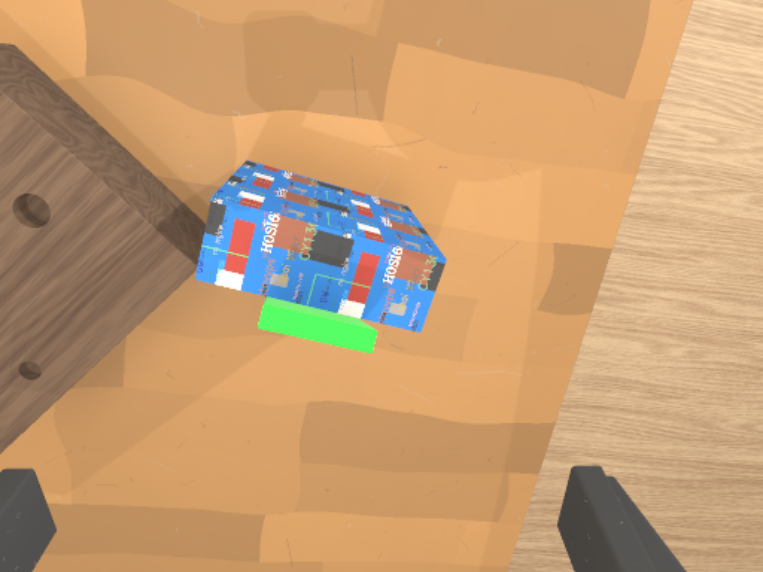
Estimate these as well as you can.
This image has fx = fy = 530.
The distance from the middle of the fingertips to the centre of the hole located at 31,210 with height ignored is 0.14 meters.
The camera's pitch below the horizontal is 68°.
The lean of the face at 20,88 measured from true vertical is 0°.
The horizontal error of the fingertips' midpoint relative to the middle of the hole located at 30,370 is 0.18 meters.
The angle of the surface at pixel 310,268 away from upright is 90°.
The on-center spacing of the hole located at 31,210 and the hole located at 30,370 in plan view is 0.09 meters.
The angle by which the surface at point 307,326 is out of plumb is 71°.
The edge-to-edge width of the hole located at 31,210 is 0.02 meters.
